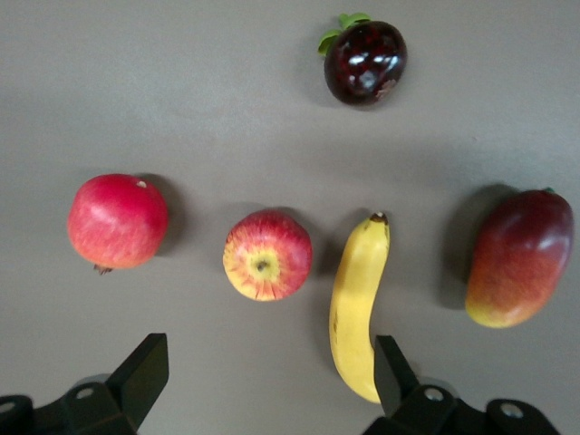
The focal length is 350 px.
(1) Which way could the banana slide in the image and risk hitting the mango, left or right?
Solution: Right
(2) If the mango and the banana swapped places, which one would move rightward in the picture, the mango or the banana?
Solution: The banana
